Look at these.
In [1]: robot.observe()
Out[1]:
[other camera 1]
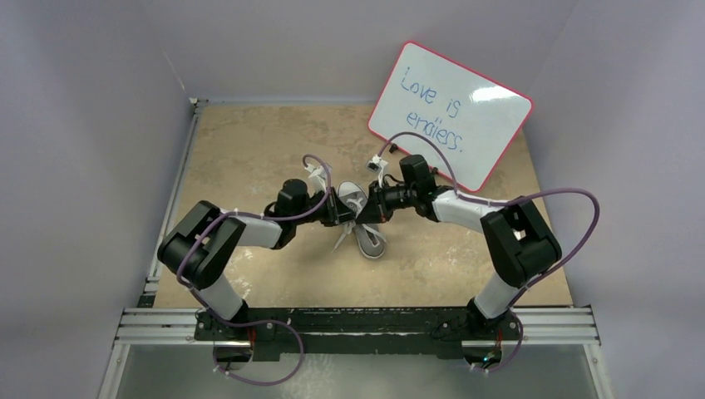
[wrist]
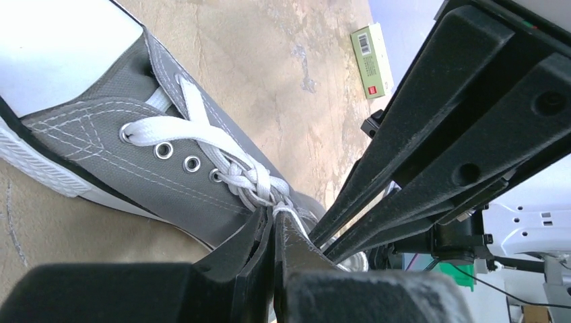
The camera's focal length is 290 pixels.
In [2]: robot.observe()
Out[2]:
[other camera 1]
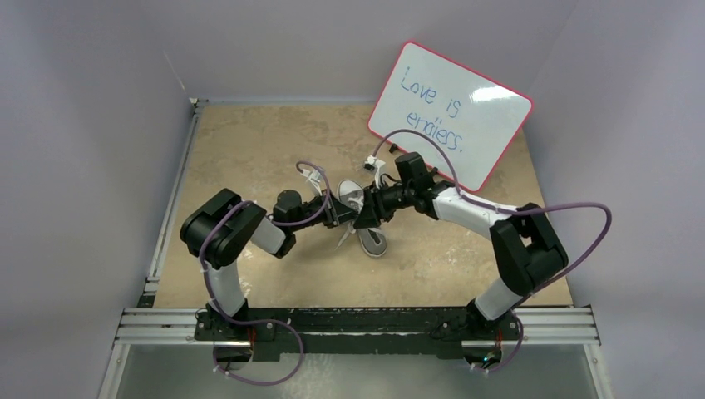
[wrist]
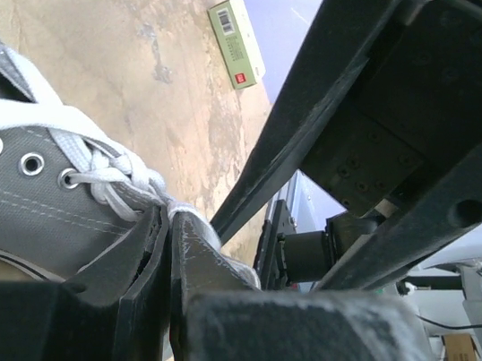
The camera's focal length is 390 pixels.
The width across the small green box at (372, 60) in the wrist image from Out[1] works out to 2 in.
